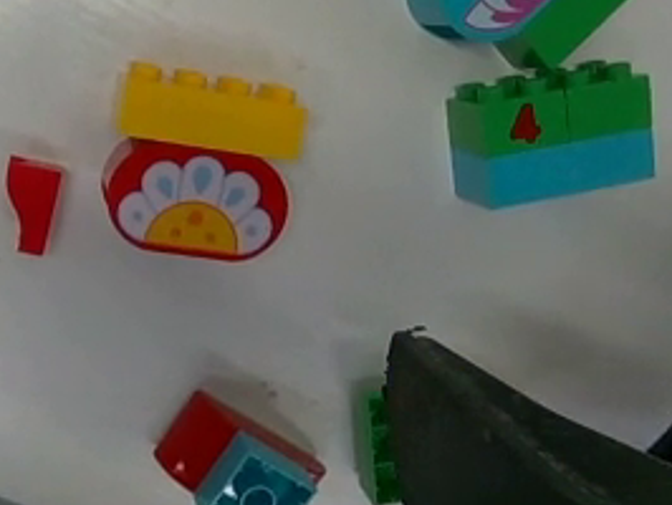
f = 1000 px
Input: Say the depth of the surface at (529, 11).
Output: It's about 35.7 centimetres away.
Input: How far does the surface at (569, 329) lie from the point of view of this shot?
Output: 42.8 centimetres or so.
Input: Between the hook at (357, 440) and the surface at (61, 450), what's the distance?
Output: I can't spot any hook.
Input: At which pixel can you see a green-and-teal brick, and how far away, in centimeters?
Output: (552, 130), 37.0 centimetres
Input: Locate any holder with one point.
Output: No holder in view, so I can't say.
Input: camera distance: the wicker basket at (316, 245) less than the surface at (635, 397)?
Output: This photo doesn't show any wicker basket.
